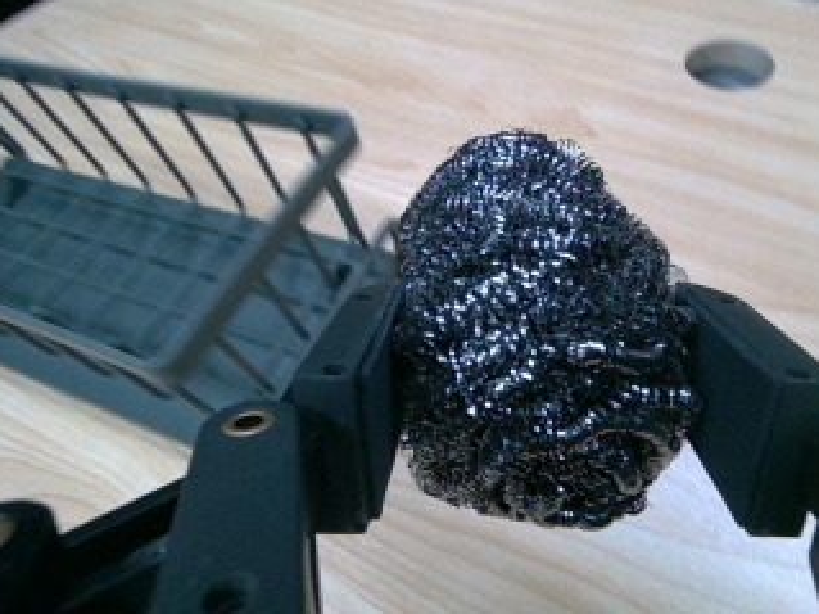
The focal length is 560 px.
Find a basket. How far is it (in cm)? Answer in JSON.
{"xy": [165, 253], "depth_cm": 23.7}
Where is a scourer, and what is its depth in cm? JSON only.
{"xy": [550, 404], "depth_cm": 7.6}
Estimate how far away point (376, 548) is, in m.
0.19
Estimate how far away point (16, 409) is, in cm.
24.3
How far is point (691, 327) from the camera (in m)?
0.09
